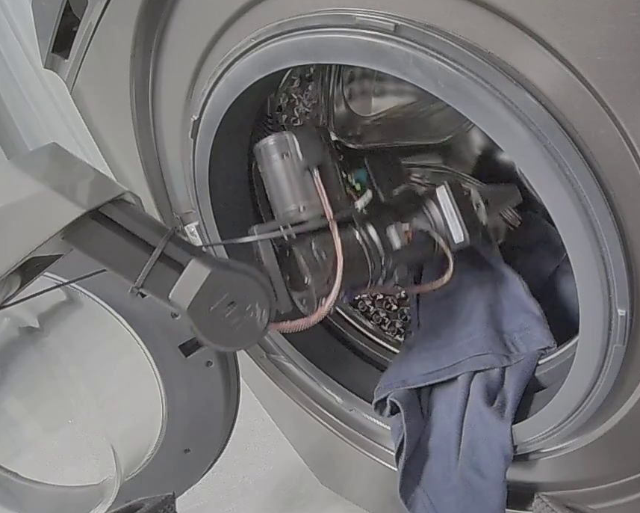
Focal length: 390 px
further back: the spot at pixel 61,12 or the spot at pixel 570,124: the spot at pixel 61,12
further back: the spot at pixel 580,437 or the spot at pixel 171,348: the spot at pixel 171,348
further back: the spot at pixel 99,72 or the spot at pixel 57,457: the spot at pixel 57,457
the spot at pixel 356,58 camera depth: 16.2 centimeters
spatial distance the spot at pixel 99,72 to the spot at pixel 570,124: 35.9 centimeters
